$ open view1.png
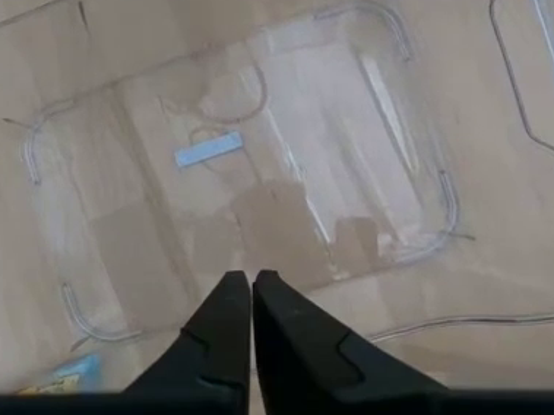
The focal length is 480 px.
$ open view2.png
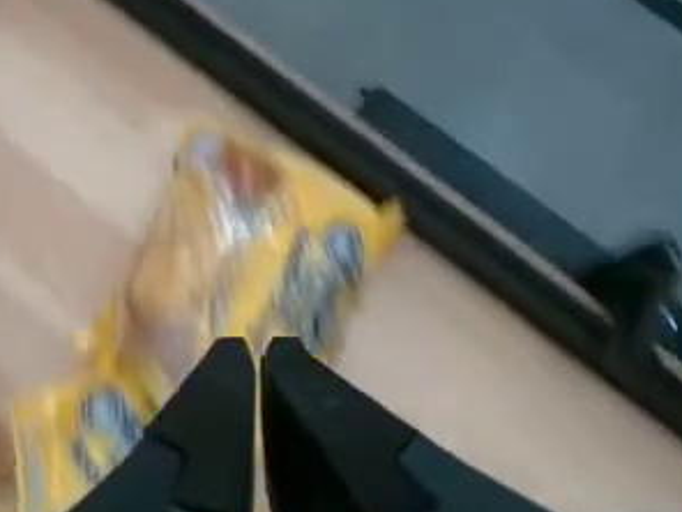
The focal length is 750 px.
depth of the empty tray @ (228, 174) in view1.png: 269 millimeters.
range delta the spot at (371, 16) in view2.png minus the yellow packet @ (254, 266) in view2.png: 1264 millimeters.
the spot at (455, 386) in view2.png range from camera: 395 millimeters.
